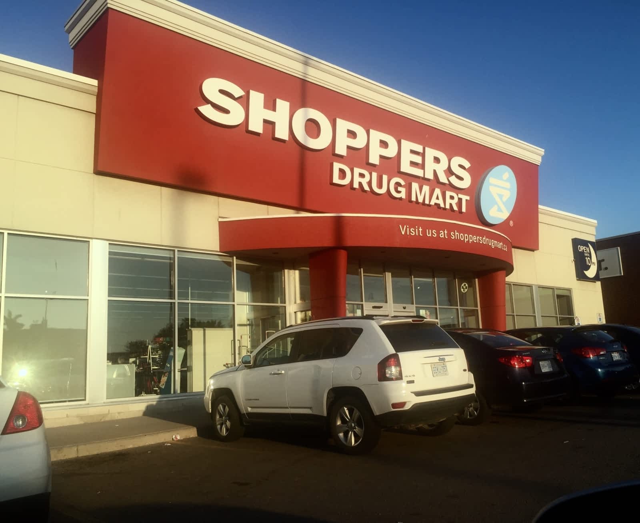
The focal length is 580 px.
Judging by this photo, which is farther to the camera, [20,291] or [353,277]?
[353,277]

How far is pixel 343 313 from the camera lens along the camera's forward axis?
1463 cm

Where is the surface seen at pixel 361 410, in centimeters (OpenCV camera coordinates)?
(54, 192, 749)

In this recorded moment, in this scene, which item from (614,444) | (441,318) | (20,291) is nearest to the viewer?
(614,444)

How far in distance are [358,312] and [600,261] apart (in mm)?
22827

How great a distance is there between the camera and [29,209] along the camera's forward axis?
12.0 metres

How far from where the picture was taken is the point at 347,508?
518 cm

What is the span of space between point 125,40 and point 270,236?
5685 millimetres

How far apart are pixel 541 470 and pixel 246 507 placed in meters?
3.16

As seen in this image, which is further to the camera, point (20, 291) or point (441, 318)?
point (441, 318)

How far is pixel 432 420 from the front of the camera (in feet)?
24.9

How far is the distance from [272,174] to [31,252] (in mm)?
6425

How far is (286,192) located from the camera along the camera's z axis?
634 inches

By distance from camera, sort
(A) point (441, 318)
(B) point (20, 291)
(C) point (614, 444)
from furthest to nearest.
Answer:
(A) point (441, 318) > (B) point (20, 291) > (C) point (614, 444)

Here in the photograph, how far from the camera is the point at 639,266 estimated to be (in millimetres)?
40438

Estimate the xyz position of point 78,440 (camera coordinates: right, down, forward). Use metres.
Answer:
(-3.91, 2.89, 9.37)

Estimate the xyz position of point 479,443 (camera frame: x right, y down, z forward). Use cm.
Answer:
(220, 251, 797)

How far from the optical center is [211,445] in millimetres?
9086

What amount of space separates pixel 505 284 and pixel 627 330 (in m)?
9.77

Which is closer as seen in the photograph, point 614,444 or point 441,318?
point 614,444

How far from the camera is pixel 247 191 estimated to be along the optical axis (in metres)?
15.2

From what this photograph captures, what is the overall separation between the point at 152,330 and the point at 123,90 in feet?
18.3

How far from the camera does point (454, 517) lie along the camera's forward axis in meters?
4.82
